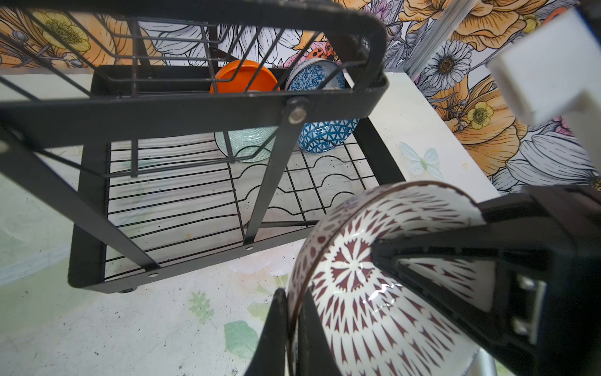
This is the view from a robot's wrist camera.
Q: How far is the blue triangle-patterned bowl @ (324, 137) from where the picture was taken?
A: Seen from the camera, the blue triangle-patterned bowl @ (324, 137) lies at a depth of 0.405 m.
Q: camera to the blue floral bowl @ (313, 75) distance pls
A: The distance between the lens and the blue floral bowl @ (313, 75) is 0.404 m.
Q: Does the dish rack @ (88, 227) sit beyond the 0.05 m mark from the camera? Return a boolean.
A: true
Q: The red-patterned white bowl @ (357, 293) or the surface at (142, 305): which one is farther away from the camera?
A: When the red-patterned white bowl @ (357, 293) and the surface at (142, 305) are compared by camera distance, the farther is the surface at (142, 305).
